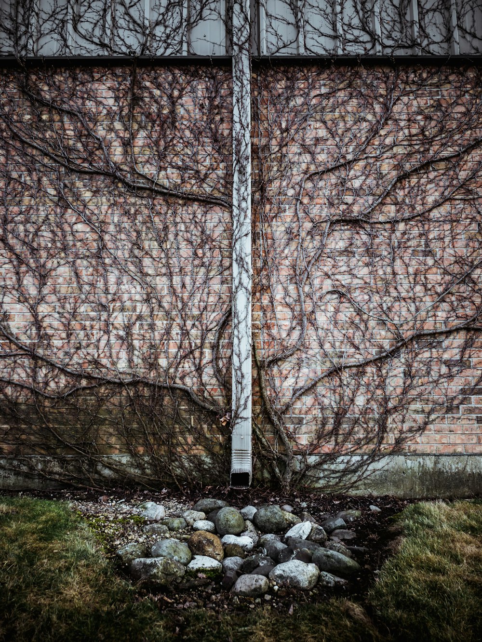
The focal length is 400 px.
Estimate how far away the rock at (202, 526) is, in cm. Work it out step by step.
Opposite edges: (192, 525), (215, 528)
Real size ≈ 15.2 cm
Size in pixels = √((215 − 192)² + (528 − 525)²) = 23 px
Depth = focal length × real size ÷ size in pixels = 400 × 15.2 ÷ 23 = 264.3 cm
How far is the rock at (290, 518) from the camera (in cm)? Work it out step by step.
Opposite edges: (283, 510), (289, 526)
Real size ≈ 12.3 cm
Size in pixels = √((289 − 283)² + (526 − 510)²) = 17 px
Depth = focal length × real size ÷ size in pixels = 400 × 12.3 ÷ 17 = 289.4 cm
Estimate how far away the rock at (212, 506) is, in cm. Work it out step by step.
Opposite edges: (192, 507), (229, 505)
Real size ≈ 27.0 cm
Size in pixels = √((229 − 192)² + (507 − 505)²) = 37 px
Depth = focal length × real size ÷ size in pixels = 400 × 27.0 ÷ 37 = 291.9 cm
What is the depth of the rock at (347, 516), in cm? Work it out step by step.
Opposite edges: (336, 517), (361, 512)
Real size ≈ 18.1 cm
Size in pixels = √((361 − 336)² + (517 − 512)²) = 25 px
Depth = focal length × real size ÷ size in pixels = 400 × 18.1 ÷ 25 = 289.6 cm
